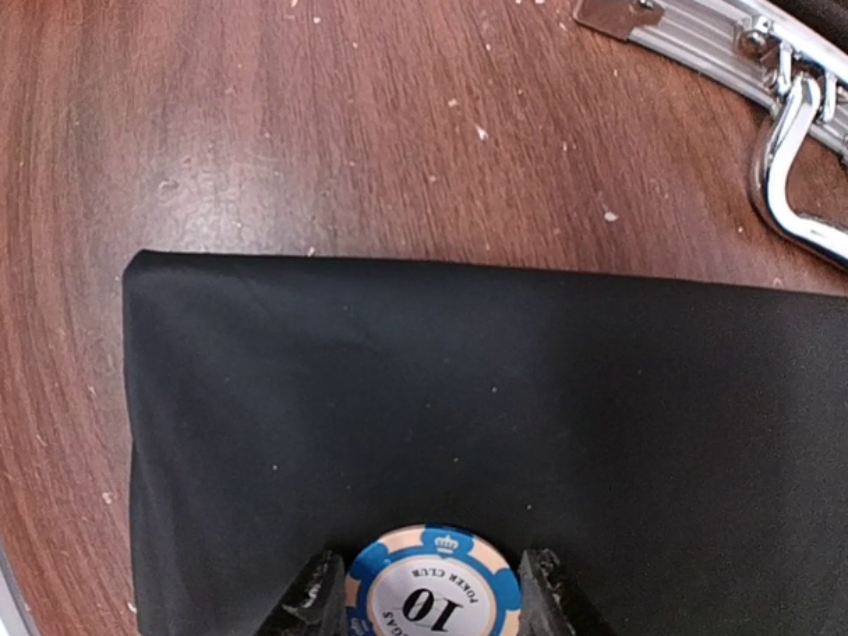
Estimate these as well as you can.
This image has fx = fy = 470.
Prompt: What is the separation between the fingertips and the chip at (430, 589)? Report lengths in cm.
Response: 0.5cm.

